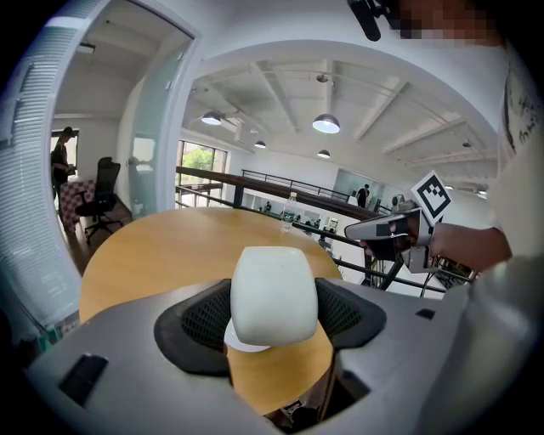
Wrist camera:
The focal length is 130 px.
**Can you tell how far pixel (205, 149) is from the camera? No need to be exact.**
17 ft.

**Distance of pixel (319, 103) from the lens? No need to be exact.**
10 ft.

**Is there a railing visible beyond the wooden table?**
Yes, there is.

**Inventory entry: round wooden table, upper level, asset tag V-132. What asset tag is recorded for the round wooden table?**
V-132.

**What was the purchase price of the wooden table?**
The photo does not show what the table cost.

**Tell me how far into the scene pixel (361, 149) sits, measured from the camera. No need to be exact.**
17 ft.

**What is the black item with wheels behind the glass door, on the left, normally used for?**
Sitting on.

